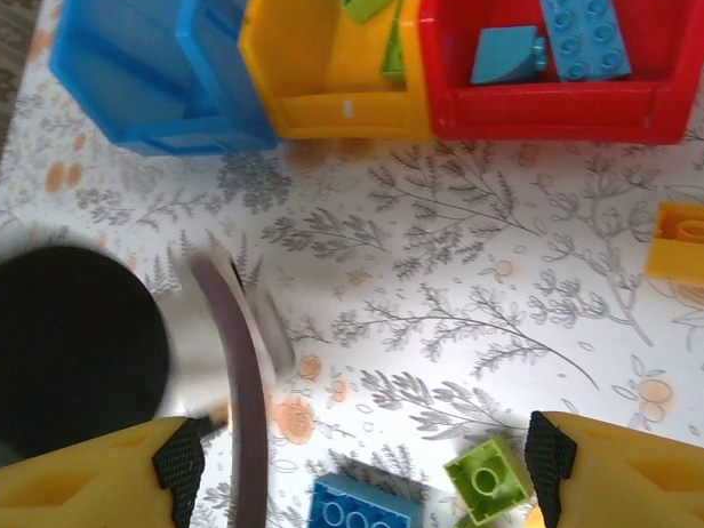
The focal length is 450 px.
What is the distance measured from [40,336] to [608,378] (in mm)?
236

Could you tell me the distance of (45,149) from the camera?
54.2 centimetres

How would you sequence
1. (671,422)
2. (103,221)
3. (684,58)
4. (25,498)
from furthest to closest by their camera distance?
(103,221) > (671,422) > (684,58) > (25,498)

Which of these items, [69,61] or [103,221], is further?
[103,221]

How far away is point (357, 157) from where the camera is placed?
0.316 metres

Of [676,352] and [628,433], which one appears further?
[676,352]

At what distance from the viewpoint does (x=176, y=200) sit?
1.331 feet

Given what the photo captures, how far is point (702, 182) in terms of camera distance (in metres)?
0.214

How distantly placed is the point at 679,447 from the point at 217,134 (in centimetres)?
30.2

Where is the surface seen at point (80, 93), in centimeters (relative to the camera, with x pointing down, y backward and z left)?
(-12.9, -33.6, 20.4)

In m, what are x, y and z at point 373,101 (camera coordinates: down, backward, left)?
(-0.096, -0.264, -0.013)

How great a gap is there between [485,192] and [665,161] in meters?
0.092

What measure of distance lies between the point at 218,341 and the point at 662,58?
0.857 feet

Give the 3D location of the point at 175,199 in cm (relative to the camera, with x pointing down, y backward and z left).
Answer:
(-5.9, -40.7, 16.0)

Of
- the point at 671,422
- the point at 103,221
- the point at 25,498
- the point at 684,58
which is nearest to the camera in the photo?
the point at 25,498

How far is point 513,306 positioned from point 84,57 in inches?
13.90

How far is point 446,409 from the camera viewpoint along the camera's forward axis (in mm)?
259

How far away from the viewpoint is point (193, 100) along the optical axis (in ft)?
1.339

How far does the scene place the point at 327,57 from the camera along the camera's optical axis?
1.102 ft

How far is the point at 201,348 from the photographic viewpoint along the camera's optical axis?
0.606ft

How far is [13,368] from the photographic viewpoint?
8.3 cm

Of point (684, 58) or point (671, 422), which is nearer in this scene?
point (684, 58)

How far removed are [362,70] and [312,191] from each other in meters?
0.094
